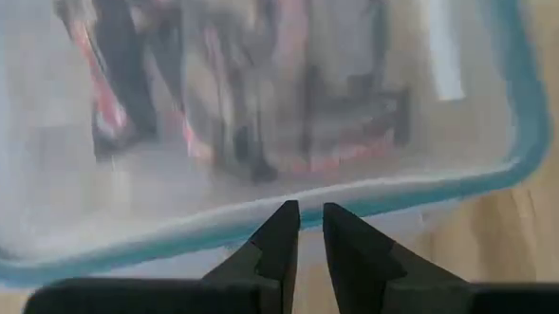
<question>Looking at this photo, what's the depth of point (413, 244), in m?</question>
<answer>0.164m</answer>
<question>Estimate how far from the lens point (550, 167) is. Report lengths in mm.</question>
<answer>185mm</answer>
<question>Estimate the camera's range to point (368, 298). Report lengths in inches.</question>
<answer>2.5in</answer>
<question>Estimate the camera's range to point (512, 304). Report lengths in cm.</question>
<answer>3.4cm</answer>
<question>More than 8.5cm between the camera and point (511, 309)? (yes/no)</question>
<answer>no</answer>
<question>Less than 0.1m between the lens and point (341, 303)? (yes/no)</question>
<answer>yes</answer>
